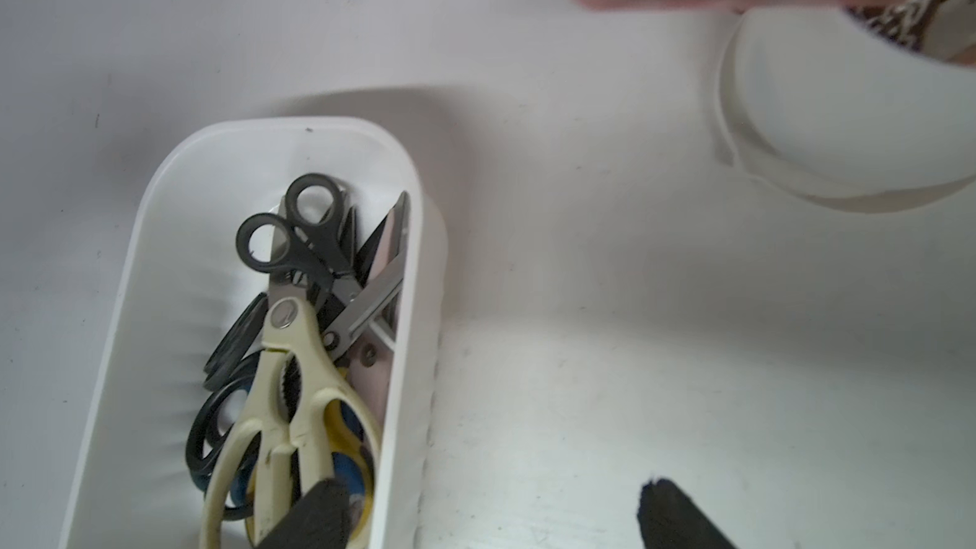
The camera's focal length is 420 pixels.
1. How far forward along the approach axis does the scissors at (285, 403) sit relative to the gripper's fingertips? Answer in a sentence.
In the gripper's forward direction, the gap from the tips to the scissors at (285, 403) measures 97 mm.
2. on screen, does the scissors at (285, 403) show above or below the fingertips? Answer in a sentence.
In the image, the scissors at (285, 403) is above the fingertips.
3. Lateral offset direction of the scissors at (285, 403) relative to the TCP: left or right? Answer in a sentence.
The side of the gripper that the scissors at (285, 403) is on is the left.
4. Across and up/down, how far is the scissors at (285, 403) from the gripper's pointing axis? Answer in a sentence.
To line the gripper up with the scissors at (285, 403) in its own frame, it should move 103 mm to the left and 66 mm down.
